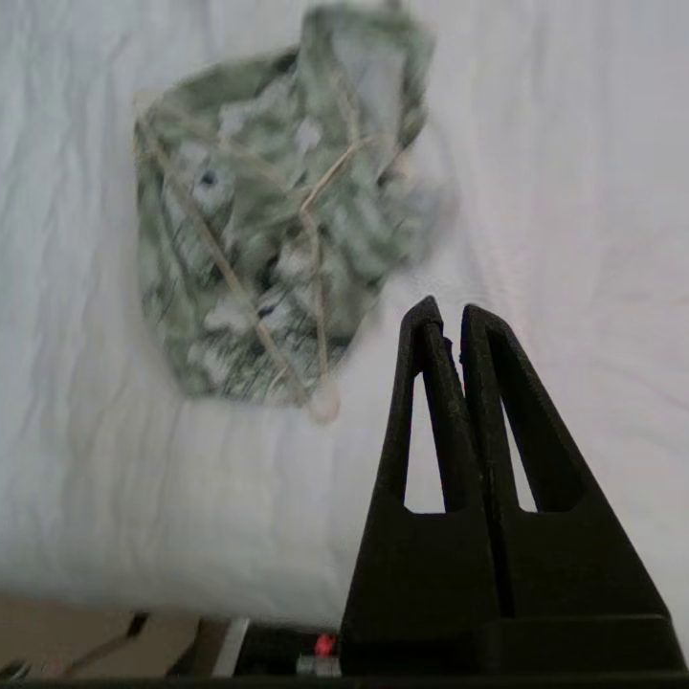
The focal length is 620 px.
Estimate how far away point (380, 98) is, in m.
0.637
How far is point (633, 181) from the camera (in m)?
0.605
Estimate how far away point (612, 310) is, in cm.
59.6
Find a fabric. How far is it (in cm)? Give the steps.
Position in the image: (282, 130)
Edges: (282, 52), (292, 401)
Size in the image = √((292 − 282)² + (401 − 52)²) = 349 px
Actual size ≈ 38.3 cm
Distance from the camera = focal length × actual size / size in the image = 620 × 38.3 / 349 = 68.0 cm
